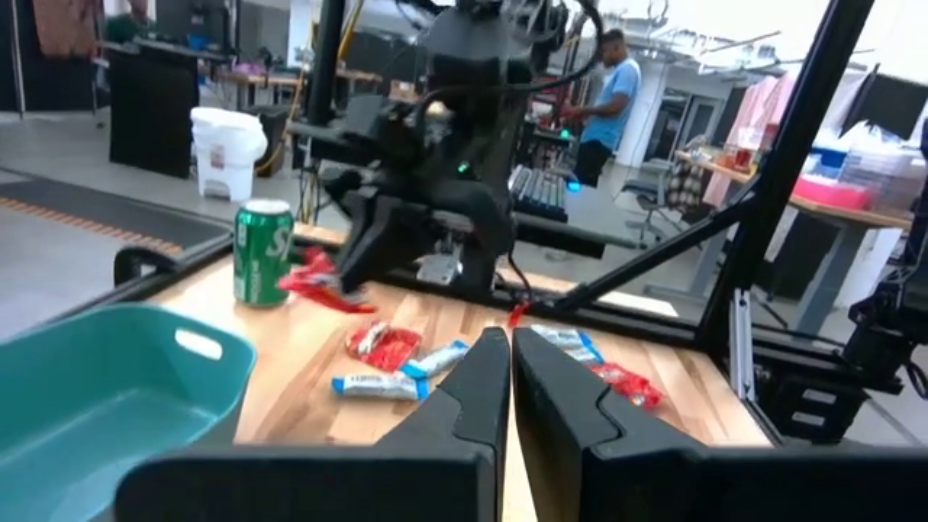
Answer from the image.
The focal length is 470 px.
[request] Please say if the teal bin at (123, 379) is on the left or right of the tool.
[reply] Left.
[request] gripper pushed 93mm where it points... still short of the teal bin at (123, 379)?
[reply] Yep.
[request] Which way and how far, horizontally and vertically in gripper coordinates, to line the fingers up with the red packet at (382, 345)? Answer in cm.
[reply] 11.0cm to the left, 21.5cm down.
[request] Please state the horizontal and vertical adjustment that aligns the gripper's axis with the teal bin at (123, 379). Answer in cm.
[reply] 29.6cm to the left, 16.4cm down.
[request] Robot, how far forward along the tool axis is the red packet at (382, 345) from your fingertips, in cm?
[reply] About 37.9cm.
